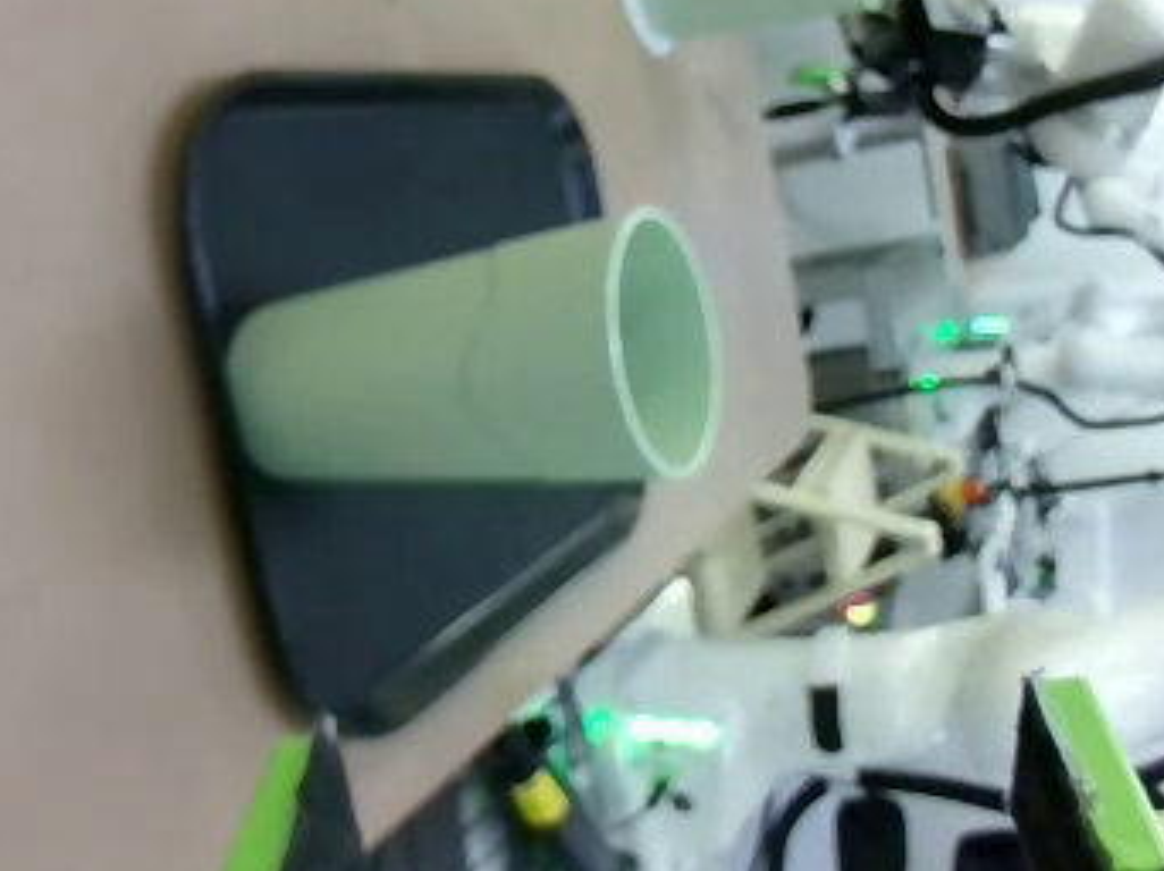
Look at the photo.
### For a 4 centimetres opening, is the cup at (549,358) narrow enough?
No

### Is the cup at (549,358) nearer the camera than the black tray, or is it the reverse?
The cup

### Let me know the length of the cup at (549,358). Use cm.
17.2 centimetres

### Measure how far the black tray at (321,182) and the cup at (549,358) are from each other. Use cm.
18.2 centimetres

